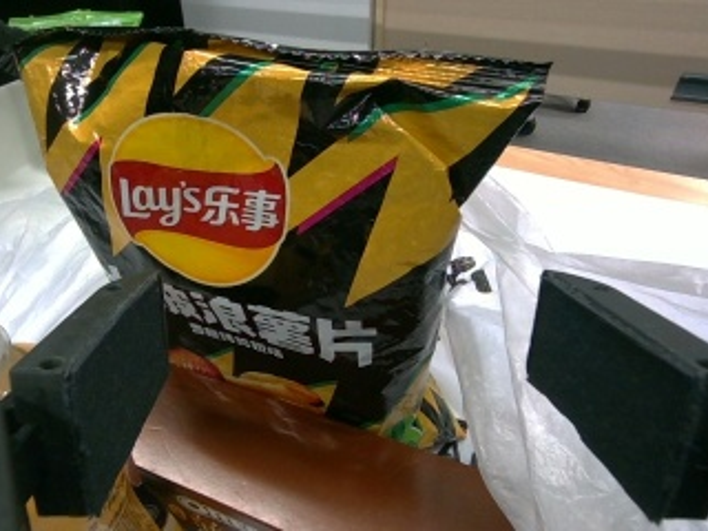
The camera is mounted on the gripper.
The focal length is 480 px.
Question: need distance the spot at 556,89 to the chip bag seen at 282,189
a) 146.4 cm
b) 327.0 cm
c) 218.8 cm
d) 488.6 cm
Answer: a

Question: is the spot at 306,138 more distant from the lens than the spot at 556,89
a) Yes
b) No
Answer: b

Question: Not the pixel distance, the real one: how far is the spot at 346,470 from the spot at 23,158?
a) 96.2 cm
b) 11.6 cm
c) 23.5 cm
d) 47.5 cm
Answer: d

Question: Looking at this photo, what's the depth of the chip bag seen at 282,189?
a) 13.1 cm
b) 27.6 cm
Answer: a

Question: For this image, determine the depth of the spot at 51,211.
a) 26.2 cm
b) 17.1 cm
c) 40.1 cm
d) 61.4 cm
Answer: c

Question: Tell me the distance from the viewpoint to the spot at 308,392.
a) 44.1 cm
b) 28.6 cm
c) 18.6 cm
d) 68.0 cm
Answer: c

